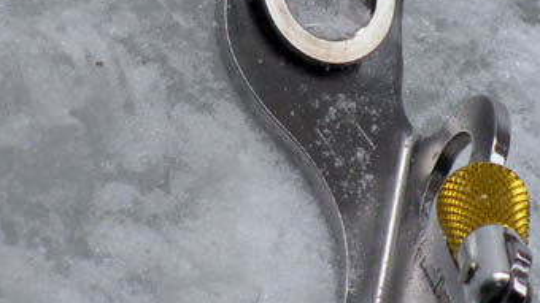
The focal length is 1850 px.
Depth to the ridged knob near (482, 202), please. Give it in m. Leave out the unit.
0.263

